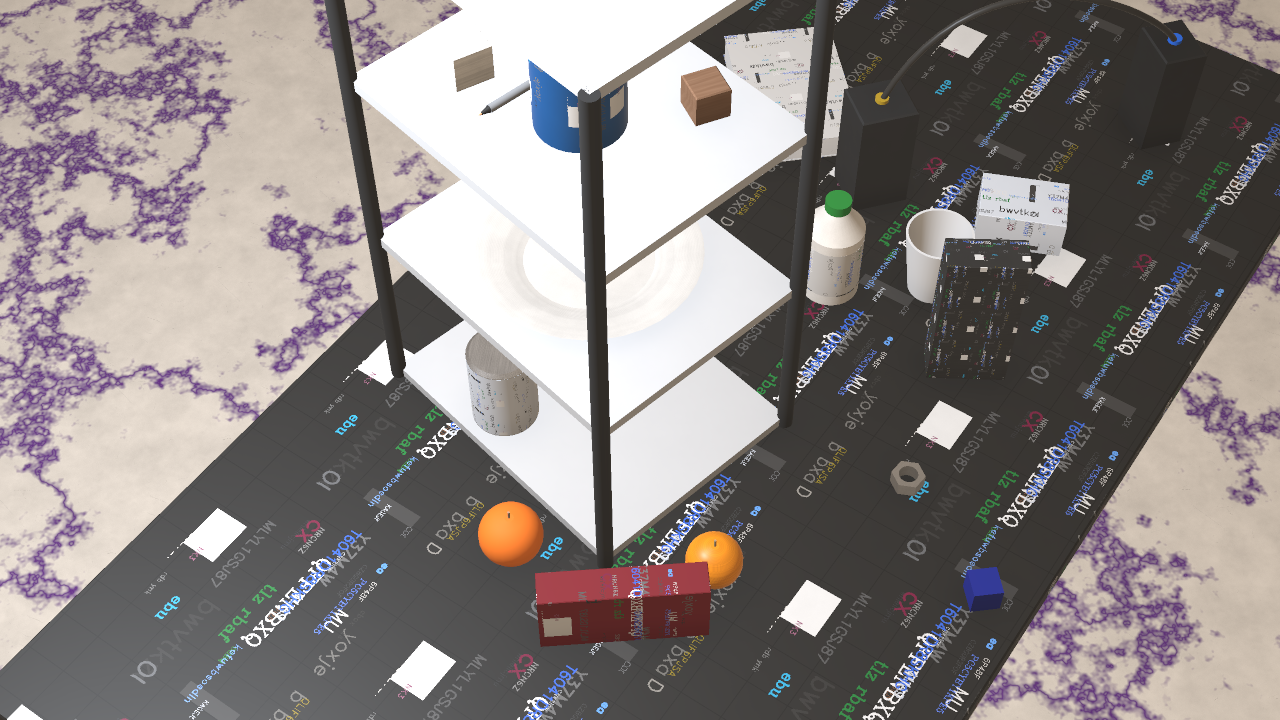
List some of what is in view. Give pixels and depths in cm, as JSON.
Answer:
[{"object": "cube", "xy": [983, 589], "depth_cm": 185.8}, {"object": "nut", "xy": [910, 471], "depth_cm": 197.6}]

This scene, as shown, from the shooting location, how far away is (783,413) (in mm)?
2002

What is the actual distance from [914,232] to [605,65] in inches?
31.05

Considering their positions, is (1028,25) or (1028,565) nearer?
(1028,565)

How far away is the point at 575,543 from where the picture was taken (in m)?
1.930

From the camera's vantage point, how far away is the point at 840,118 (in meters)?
2.276

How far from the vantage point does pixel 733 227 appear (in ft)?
7.243

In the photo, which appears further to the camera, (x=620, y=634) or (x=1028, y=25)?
(x=1028, y=25)

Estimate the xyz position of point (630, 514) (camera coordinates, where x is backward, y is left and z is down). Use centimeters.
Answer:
(-193.8, 1.0, 16.5)

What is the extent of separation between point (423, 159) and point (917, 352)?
1.456m

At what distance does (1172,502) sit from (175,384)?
5.290 ft

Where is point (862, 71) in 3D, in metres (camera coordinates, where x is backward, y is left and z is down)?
(-2.376, -0.290, -0.377)

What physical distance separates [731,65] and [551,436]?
0.619m

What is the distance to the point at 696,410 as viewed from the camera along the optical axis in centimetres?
202.3

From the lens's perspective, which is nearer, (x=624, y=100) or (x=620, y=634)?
(x=624, y=100)

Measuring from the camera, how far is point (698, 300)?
1.833 meters

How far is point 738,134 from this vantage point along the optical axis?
65.66 inches

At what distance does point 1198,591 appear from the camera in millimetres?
2744
